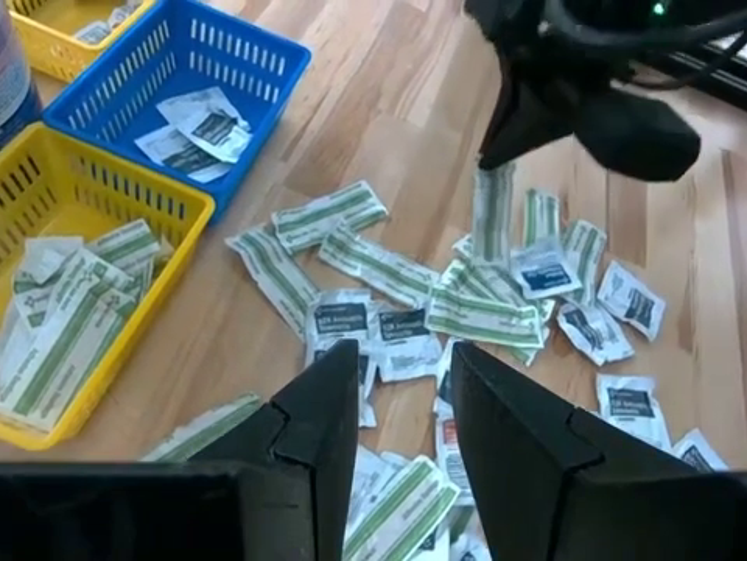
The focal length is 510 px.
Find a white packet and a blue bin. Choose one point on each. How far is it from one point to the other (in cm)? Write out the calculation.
White packet: at (626, 296), depth ~ 40.1 cm
Blue bin: at (190, 49), depth ~ 38.6 cm
Offset across the image ~ 39.3 cm
Depth offset = 40.1 - 38.6 = 1.5 cm
Total distance = sqrt(offset across the image**2 + depth offset**2) = sqrt(39.3**2 + 1.5**2) = 39.3 cm
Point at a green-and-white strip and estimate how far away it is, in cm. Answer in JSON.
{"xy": [352, 208], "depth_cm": 37.8}
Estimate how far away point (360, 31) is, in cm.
48.3
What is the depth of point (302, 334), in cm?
31.9
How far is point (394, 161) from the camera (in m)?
0.41
